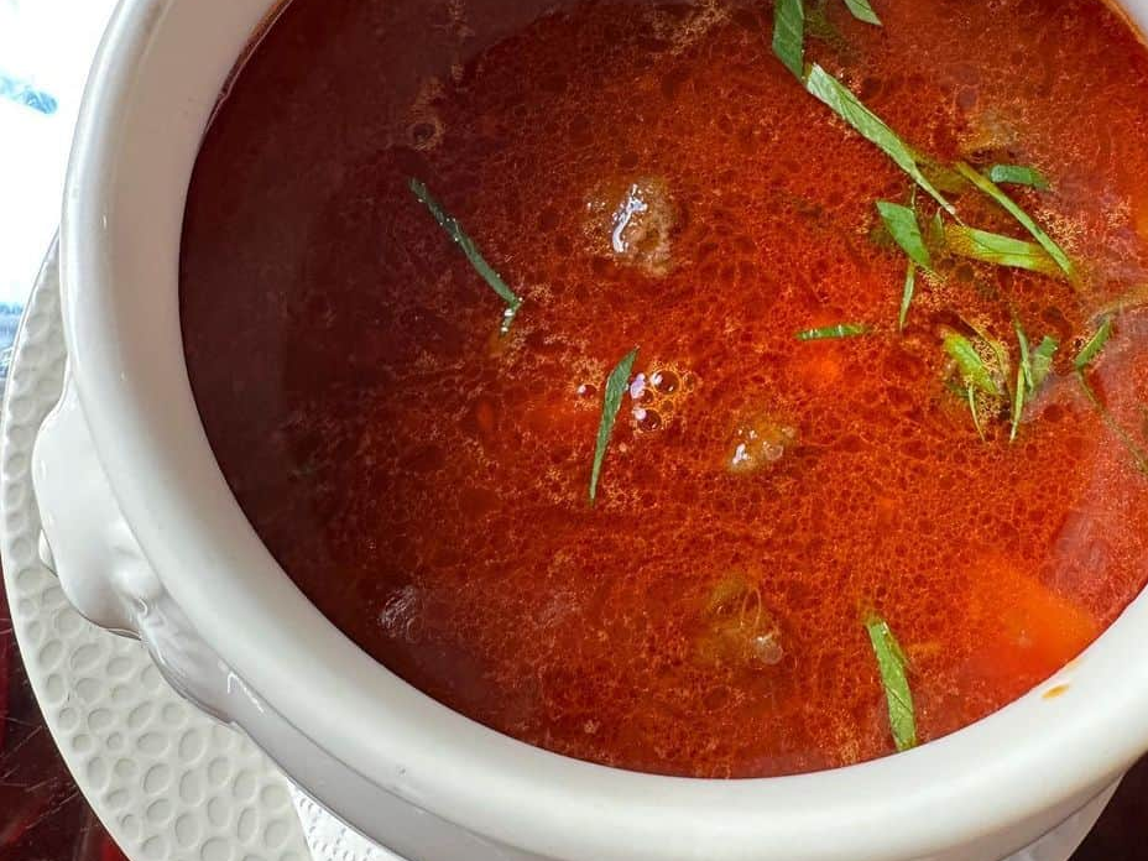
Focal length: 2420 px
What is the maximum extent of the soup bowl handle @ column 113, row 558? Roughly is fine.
~35 millimeters.
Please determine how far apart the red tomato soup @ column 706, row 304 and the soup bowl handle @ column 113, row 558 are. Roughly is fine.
~73 millimeters.
